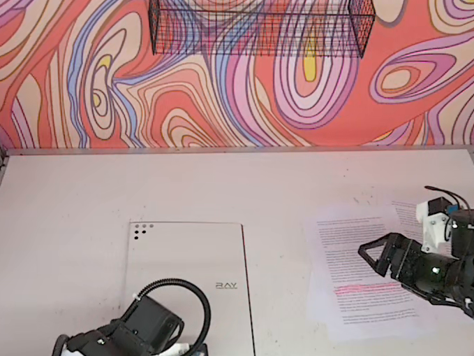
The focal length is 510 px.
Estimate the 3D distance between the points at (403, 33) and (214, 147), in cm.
50.0
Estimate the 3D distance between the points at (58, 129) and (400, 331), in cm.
87.7
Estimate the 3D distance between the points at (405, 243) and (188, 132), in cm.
65.1
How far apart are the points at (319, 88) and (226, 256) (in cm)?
44.3
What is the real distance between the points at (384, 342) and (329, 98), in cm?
55.8
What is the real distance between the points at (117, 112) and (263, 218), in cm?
42.4
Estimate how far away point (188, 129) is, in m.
1.234
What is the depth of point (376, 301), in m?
0.980
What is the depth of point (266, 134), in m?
1.257
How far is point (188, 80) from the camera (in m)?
1.139
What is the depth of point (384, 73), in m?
1.133
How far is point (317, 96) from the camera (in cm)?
118.6
